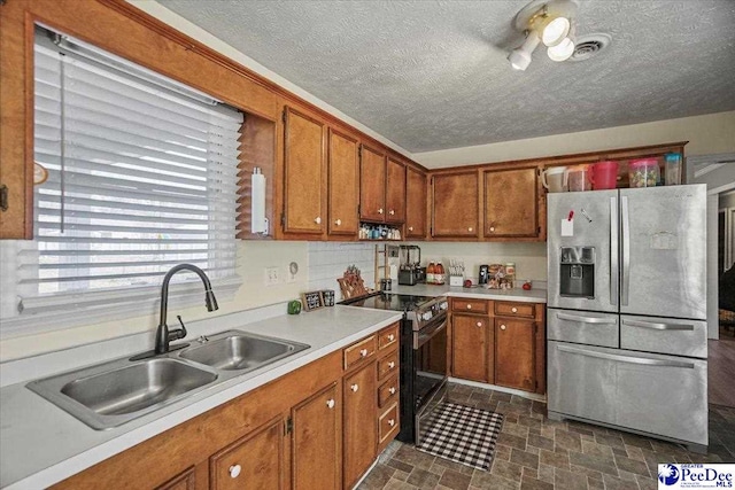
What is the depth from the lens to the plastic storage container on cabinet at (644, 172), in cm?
253.9
